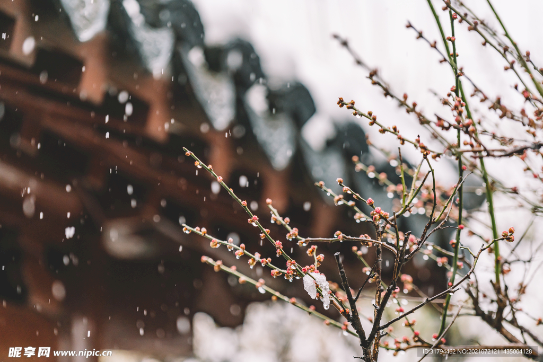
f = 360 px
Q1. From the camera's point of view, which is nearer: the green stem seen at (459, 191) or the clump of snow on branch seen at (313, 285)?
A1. the clump of snow on branch

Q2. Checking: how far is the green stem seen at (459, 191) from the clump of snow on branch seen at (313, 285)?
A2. 241 mm

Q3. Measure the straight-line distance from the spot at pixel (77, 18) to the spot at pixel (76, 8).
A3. 20 mm

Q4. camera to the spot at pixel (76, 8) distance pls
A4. 703 mm

